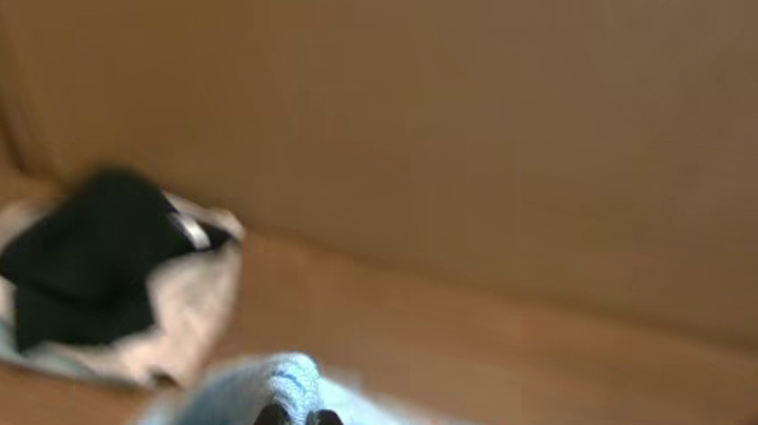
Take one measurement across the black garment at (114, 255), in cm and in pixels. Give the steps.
Physical span ≈ 22.3 cm
Edge pixels: (15, 336), (174, 208)
Span in pixels = √((174 − 15)² + (336 − 208)²) = 204 px
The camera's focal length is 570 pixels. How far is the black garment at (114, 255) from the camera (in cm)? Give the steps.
Depth = focal length × physical span ÷ span in pixels = 570 × 22.3 ÷ 204 = 62.3 cm
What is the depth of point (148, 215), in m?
0.666
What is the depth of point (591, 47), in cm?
53.8
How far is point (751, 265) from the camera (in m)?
0.718
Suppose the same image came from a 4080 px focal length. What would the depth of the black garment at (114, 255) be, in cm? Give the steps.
Depth = focal length × physical span ÷ span in pixels = 4080 × 22.3 ÷ 204 = 446.0 cm
